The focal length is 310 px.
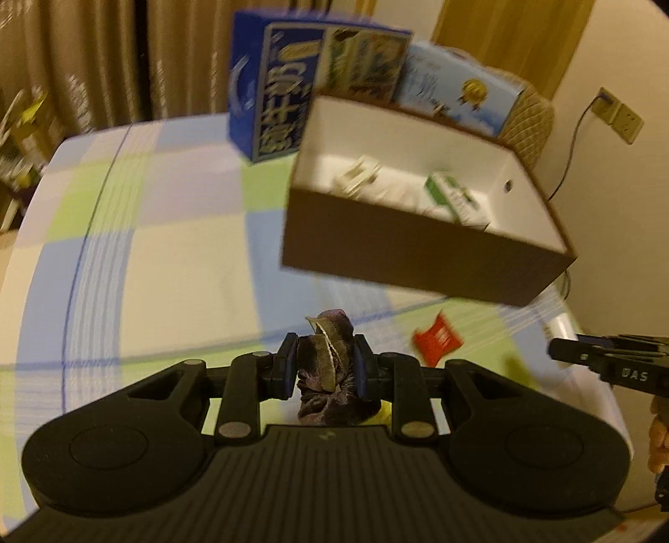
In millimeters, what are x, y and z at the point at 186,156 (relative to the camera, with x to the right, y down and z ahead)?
(-223, -174, 440)

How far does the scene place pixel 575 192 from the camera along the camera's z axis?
0.696 metres

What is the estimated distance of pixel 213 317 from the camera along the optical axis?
297 millimetres

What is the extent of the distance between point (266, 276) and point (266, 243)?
47mm

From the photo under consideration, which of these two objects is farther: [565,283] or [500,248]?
[565,283]

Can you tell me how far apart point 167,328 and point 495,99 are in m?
0.587

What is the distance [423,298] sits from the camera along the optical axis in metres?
0.361

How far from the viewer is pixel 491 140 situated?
1.426ft

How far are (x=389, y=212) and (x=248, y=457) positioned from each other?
0.242m

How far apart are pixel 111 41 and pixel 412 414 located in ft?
5.078

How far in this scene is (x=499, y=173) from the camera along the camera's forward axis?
1.565 feet

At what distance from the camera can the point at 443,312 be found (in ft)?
1.162

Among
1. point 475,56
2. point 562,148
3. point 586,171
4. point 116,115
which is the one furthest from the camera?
point 116,115

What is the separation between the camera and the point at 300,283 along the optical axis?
1.122 ft

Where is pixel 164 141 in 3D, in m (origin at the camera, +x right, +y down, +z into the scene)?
(-0.279, -0.213, 0.456)

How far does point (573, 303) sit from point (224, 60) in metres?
1.648

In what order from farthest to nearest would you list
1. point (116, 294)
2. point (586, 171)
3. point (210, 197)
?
point (586, 171), point (210, 197), point (116, 294)

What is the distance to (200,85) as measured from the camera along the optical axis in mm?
1195

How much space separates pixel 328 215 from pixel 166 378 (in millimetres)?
217

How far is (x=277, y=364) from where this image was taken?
0.107 m

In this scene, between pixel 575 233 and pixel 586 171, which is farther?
pixel 575 233

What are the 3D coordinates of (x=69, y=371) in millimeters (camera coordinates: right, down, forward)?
(-259, 108, 220)
